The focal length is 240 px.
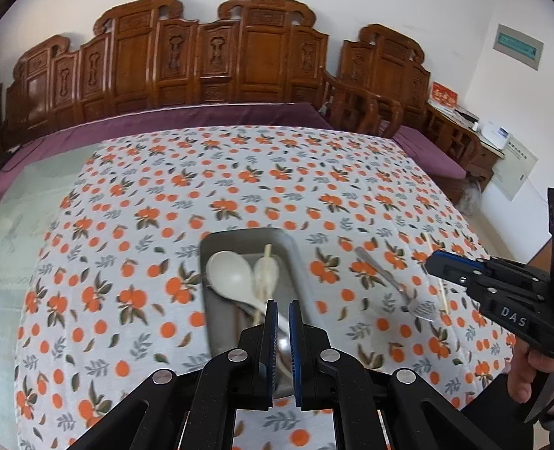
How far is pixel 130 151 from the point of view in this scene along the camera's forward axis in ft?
1.756

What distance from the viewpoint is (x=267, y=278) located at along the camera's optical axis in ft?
1.024

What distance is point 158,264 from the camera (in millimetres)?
323

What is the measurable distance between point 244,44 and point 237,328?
1.327 metres

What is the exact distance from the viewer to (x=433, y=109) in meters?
1.292

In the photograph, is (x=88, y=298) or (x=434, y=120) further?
(x=434, y=120)

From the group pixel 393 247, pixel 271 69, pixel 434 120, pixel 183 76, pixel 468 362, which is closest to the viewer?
pixel 468 362

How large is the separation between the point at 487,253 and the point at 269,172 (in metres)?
0.588

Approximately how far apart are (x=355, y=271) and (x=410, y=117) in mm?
1545

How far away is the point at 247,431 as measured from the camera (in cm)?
18.8

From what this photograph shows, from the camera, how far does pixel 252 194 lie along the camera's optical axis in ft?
1.501

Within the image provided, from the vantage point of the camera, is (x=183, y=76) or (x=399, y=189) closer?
(x=399, y=189)

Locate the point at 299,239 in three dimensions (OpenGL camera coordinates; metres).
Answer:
(0.037, -0.024, -0.392)

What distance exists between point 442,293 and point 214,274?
0.381 metres

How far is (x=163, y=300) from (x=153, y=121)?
972mm

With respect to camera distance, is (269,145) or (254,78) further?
(254,78)

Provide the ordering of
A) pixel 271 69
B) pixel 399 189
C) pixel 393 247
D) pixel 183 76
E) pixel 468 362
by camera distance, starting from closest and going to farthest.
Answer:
pixel 468 362 < pixel 393 247 < pixel 399 189 < pixel 183 76 < pixel 271 69

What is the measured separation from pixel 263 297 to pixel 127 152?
20.64 inches

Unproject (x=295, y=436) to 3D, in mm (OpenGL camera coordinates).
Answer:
(18, -225, -188)

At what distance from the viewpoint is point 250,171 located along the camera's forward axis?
0.512 meters

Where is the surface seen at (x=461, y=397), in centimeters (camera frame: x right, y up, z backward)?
(27.6, -24.9, -21.2)

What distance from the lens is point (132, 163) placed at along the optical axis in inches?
19.57

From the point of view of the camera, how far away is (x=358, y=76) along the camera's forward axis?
1232mm
